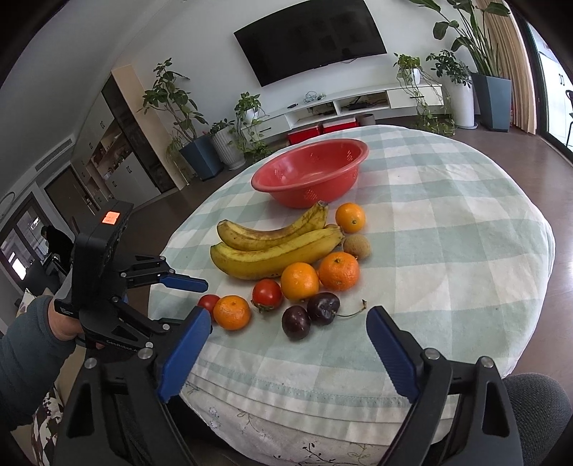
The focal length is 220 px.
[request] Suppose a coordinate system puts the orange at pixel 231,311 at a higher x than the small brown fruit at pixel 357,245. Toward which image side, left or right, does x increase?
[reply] left
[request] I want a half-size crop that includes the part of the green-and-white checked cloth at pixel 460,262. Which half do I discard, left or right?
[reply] left
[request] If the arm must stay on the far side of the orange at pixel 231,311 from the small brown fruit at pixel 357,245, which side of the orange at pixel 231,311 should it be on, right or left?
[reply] left
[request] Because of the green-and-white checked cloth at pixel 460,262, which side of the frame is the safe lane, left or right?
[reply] left
